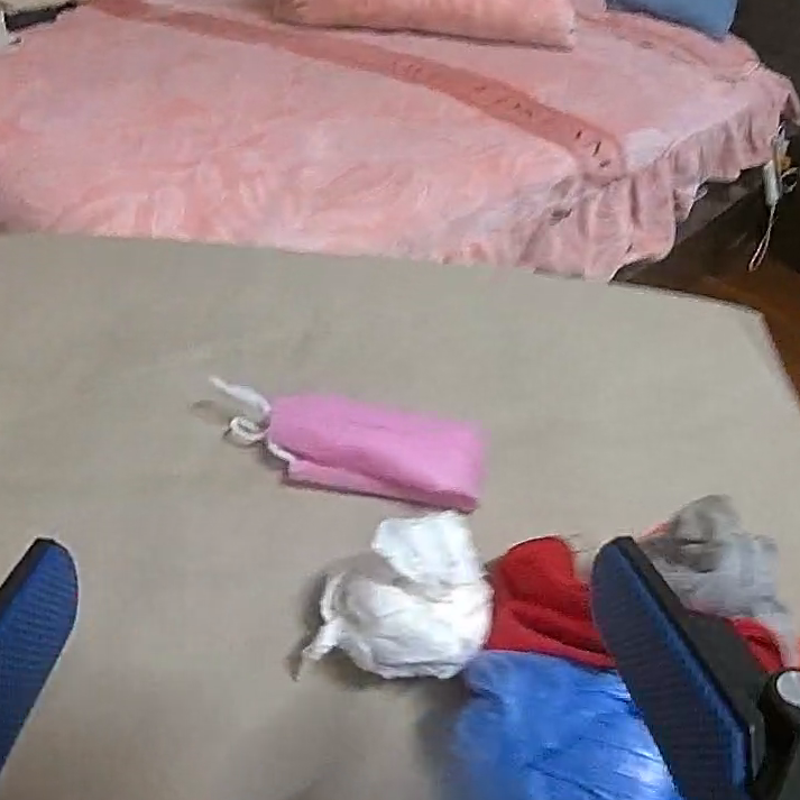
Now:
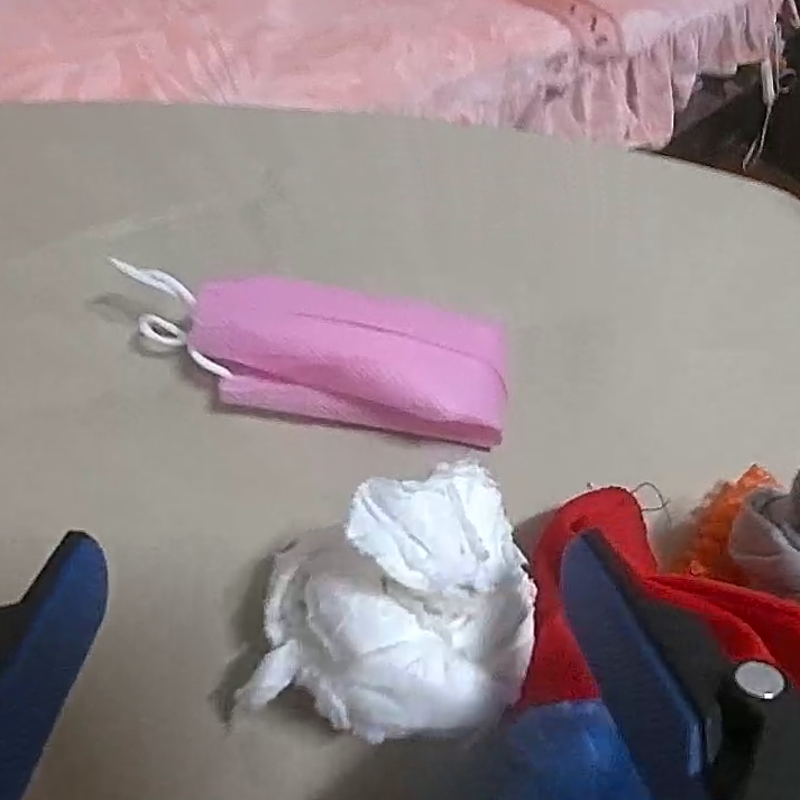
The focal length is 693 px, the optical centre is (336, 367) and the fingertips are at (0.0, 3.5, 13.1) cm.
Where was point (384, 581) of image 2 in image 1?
[396, 578]
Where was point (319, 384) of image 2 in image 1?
[355, 467]
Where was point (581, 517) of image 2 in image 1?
[528, 555]
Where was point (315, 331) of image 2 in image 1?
[352, 432]
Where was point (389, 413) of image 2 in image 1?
[402, 487]
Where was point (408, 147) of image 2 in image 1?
[424, 290]
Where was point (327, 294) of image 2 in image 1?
[360, 406]
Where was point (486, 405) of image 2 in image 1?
[467, 482]
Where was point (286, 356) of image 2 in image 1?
[333, 448]
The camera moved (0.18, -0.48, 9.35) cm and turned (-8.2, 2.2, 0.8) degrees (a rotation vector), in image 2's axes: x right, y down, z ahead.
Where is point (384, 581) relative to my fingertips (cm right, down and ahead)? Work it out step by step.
Same point in image 1: (396, 578)
Lens distortion: small
With the camera's turn undone = (396, 578) rotated by (8.2, -2.2, -0.8) degrees = (370, 472)
Disparity in y = 472 − 581 = -109 px
Pixels from centre = 472 − 367 = 105 px
Depth = (focal length × move down − pixels from centre × move ahead) / disparity = (693 × (-0.48) − 105 × 9.35) / (-109) = (-332.64 − 981.75) / (-109) = -1314.39 / (-109) = 12.1 cm
Right of the camera ≈ 0.9 cm
Down from the camera ≈ 3.9 cm
Offset = (right, down, depth) − fingertips = (0.9, 3.9, 12.1) − (0.0, 3.5, 13.1) = (0.9, 0.4, -1.0) cm
Is that point where the fingertips would close? yes
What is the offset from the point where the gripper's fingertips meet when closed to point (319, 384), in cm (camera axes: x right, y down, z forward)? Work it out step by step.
Same point in image 1: (355, 467)
Lens distortion: small
With the camera's turn undone = (355, 467) rotated by (8.2, -2.2, -0.8) degrees = (329, 367)
Disparity in y = 367 − 384 = -17 px
Pixels from centre = 367 − 367 = 0 px
Depth = (focal length × move down − pixels from centre × move ahead) / disparity = (693 × (-0.48) − 0 × 9.35) / (-17) = (-332.64 − 0) / (-17) = -332.64 / (-17) = 19.6 cm
Right of the camera = (x − centre x) × depth / focal length = (319 − 336) × 19.6 / 693 = -0.5 cm
Down from the camera = (y − centre y) × depth / focal length = (384 − 367) × 19.6 / 693 = 0.5 cm
Offset = (right, down, depth) − fingertips = (-0.5, 0.5, 19.6) − (0.0, 3.5, 13.1) = (-0.5, -3.0, 6.5) cm
Is that point where the fingertips would close? no
